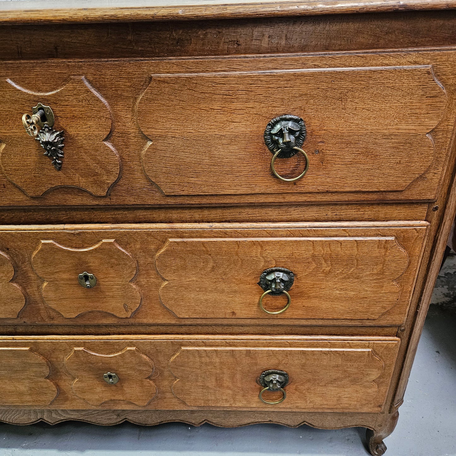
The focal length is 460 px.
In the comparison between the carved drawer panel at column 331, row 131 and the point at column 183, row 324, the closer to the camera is the carved drawer panel at column 331, row 131.
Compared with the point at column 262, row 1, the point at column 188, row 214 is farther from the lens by 13.8 centimetres.
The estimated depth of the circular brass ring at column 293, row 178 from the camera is 71.2 centimetres.
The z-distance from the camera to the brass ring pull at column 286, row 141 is 67.4 centimetres.
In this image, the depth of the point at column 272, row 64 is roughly 65.4 centimetres.
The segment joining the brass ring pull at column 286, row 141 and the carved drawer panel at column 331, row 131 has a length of 7.0 centimetres.
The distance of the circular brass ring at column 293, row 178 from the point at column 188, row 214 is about 18.4 centimetres.
